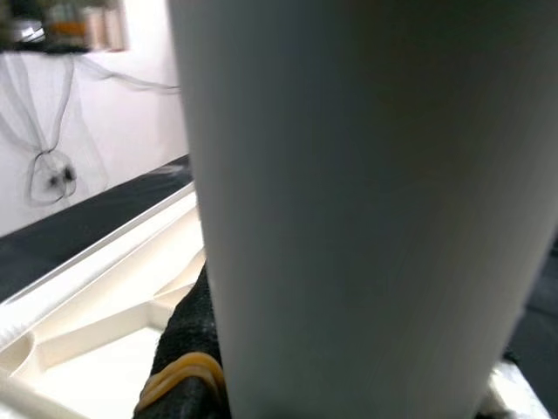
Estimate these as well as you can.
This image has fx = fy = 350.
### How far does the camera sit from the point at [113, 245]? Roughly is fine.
It's 45 centimetres away.

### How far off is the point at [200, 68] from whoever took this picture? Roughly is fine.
5 centimetres, roughly.

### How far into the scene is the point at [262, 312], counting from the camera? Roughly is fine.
I'd estimate 6 centimetres.

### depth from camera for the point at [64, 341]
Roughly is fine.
Estimated at 33 centimetres.

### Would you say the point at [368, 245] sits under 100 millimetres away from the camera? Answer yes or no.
yes

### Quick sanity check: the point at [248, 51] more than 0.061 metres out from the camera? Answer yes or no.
no

